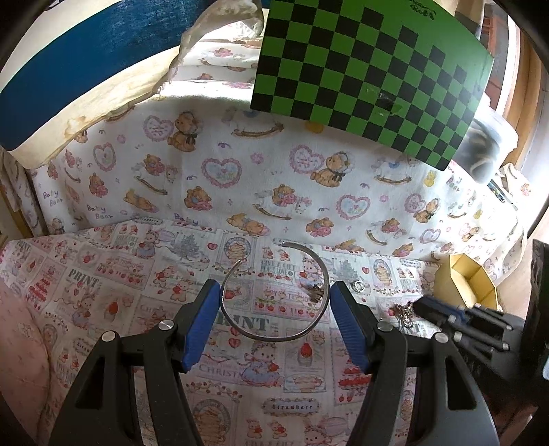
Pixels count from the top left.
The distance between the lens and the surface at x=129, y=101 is twelve centimetres.
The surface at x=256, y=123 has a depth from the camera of fifteen centimetres.
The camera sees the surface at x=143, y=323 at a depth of fourteen centimetres.
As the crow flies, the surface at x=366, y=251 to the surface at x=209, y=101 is twenty-four centimetres.
